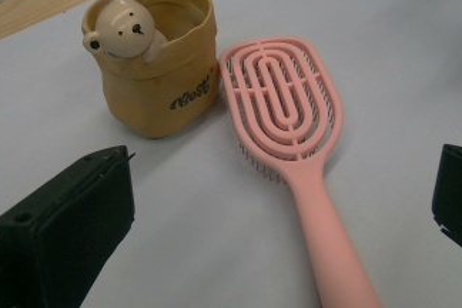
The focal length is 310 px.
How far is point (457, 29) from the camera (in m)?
0.31
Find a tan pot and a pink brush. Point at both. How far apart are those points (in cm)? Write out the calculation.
Tan pot: at (160, 91), depth ≈ 18.8 cm
Pink brush: at (281, 96), depth ≈ 21.1 cm
Gap across the image ≈ 7.6 cm
Depth gap = 21.1 - 18.8 = 2.3 cm
Total distance = √(gap across the image² + depth gap²) = √(7.6² + 2.3²) = 7.9 cm
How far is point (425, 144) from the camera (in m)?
0.23
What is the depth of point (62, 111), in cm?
23.4
